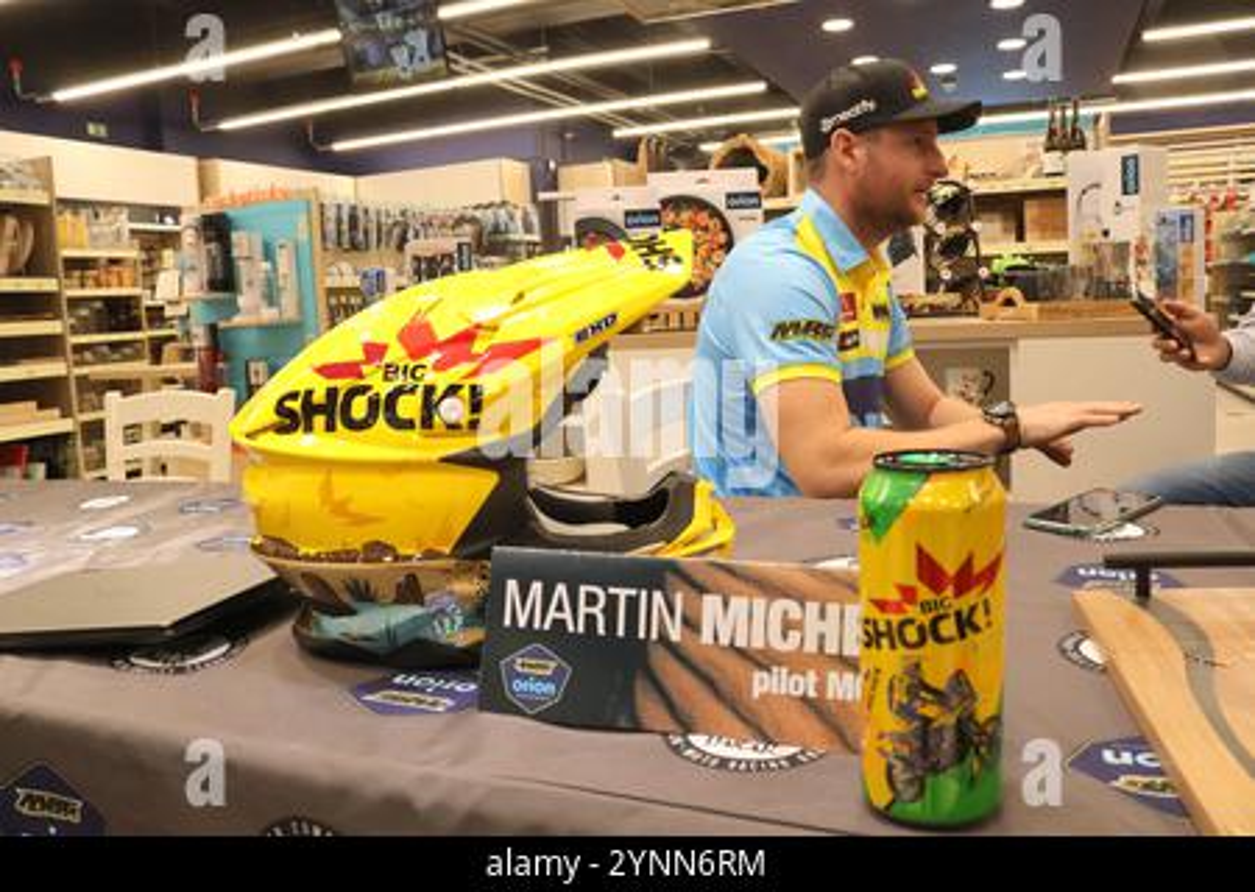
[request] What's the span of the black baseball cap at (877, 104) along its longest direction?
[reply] Roughly 23.1 centimeters at its longest.
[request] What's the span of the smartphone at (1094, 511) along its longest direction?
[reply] Roughly 14.1 centimeters at its longest.
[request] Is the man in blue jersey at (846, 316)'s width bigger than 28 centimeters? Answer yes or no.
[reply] yes
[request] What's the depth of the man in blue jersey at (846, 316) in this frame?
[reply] 207.9 centimeters.
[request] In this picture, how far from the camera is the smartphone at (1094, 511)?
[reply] 164.3 centimeters from the camera.
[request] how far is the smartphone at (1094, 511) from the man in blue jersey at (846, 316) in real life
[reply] They're about 53.2 centimeters apart.
